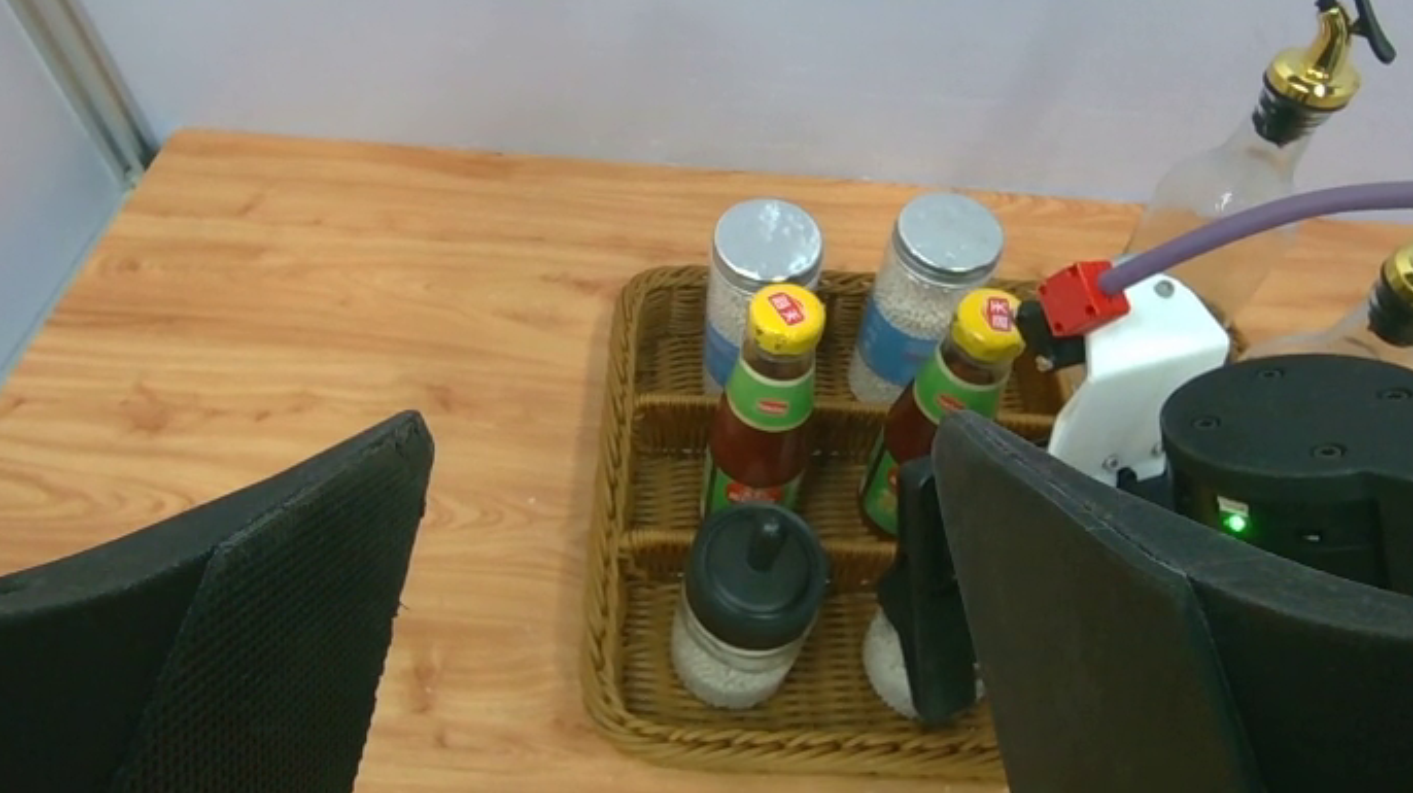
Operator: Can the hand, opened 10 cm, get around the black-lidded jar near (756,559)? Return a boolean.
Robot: True
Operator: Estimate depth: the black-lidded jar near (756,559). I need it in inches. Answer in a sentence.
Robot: Relative to the camera, the black-lidded jar near (756,559) sits at a depth of 15.1 in.
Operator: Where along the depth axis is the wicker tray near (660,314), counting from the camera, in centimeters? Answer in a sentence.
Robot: The estimated depth of the wicker tray near (660,314) from the camera is 58.2 cm.
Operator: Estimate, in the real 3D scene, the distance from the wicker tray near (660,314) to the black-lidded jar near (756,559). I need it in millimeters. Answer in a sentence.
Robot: The wicker tray near (660,314) and the black-lidded jar near (756,559) sit about 229 mm from each other.
